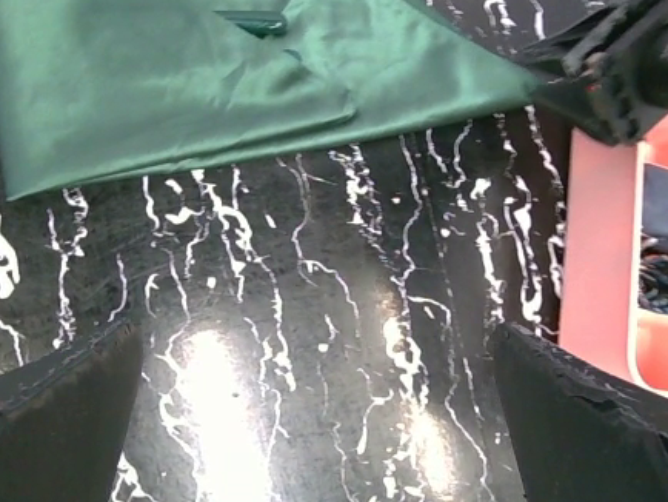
I'd like the distance from the camera to pixel x=262, y=262. Report lengths in meters. Answer: I'd estimate 0.413 m.
how far is it the napkin at x=173, y=34 to the pink tray at x=597, y=281
Report lengths in meters. Answer: roughly 0.362 m
If I'm looking through this camera, how far away is the napkin at x=173, y=34 in meters? Answer: It's 0.405 m away.
I need to know: is pixel x=390, y=53 nearer the camera than pixel x=134, y=187 is? True or false? Answer: false
How far from pixel x=582, y=311 is pixel x=513, y=28 in meters? Answer: They're about 0.255 m apart.
does the pink tray at x=597, y=281 sit further than 0.7 m away from the lens
True or false? Answer: false
What's the camera's distance to pixel x=513, y=28 in meters? Answer: Close to 0.533 m.
